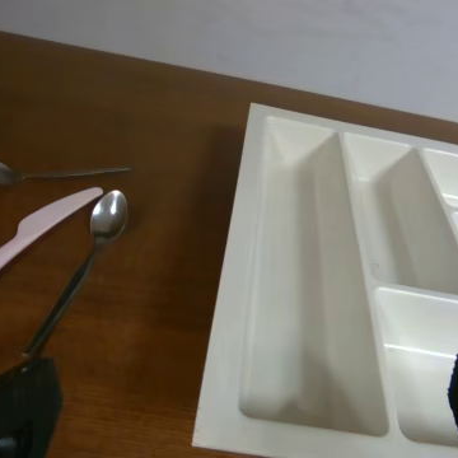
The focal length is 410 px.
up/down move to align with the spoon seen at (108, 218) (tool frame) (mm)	down: 55
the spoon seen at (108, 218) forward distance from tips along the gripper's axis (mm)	209
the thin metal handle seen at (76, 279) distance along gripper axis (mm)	164
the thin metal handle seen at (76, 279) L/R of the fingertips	left
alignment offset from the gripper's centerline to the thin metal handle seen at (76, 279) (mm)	left: 123, down: 80
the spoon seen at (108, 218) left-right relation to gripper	left
